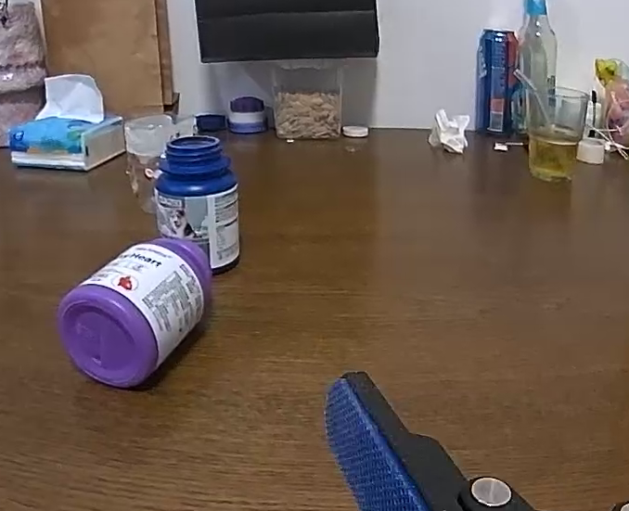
pixel (21, 139) to the brown table at (429, 335) dist: 59.9 cm
distant one of the dark blue bottle at (197, 200), the purple bottle at (141, 312): The dark blue bottle
3D dist the dark blue bottle at (197, 200) to pixel (484, 233): 27.4 cm
the brown table at (429, 335) distance to camera: 36.7 cm
greater camera distance (pixel (21, 139), pixel (258, 266)): Pixel (21, 139)
camera range gap pixel (484, 233) over pixel (517, 379): 19.6 cm
camera proximity pixel (359, 49) vs pixel (545, 401): Pixel (545, 401)
pixel (119, 133) z-depth: 73.7 cm
